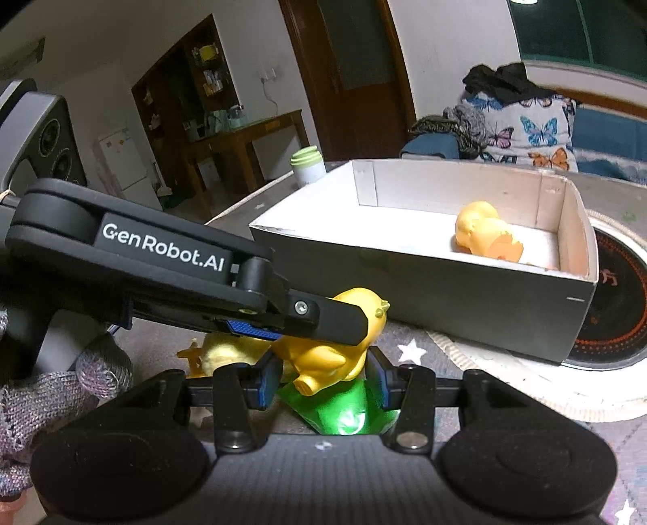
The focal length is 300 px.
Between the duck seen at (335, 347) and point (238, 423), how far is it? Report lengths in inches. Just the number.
2.7
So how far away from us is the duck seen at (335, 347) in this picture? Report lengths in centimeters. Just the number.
12.6
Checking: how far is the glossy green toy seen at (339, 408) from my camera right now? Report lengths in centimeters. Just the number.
13.8
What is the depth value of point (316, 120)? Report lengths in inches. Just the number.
88.2
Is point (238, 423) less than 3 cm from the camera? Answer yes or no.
no
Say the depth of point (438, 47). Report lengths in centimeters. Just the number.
137.1
